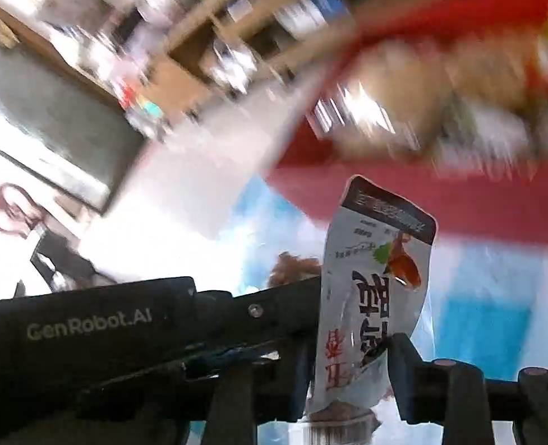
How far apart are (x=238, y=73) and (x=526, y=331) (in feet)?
4.219

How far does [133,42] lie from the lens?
1.436m

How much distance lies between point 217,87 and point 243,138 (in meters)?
0.288

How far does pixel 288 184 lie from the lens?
0.981ft

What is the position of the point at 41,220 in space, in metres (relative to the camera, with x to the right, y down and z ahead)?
(-1.995, -0.041, 3.167)

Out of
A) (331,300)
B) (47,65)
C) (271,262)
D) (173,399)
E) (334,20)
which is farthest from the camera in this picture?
(47,65)

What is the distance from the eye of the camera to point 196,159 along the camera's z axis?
1691 mm

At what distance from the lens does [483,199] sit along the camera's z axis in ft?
0.555

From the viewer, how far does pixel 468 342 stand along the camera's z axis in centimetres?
19.6

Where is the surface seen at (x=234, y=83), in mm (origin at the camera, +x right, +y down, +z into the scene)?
(-141, -461, 1335)

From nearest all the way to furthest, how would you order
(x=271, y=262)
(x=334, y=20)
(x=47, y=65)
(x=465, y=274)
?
(x=465, y=274), (x=271, y=262), (x=334, y=20), (x=47, y=65)

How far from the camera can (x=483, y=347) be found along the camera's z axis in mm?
189

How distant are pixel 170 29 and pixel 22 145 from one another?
175.7 centimetres

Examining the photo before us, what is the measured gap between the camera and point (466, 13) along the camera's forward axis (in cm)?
26.1

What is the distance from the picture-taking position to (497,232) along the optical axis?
193 mm

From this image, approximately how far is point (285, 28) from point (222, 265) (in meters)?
0.933

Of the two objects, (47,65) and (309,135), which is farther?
(47,65)

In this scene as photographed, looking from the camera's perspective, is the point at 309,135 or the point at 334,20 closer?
the point at 309,135

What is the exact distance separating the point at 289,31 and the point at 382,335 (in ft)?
3.935

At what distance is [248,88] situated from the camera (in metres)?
1.617

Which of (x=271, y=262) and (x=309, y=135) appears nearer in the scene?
(x=309, y=135)

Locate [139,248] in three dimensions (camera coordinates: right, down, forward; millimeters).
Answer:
(-587, 106, 1746)

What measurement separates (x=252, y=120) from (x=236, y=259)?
1.066 metres
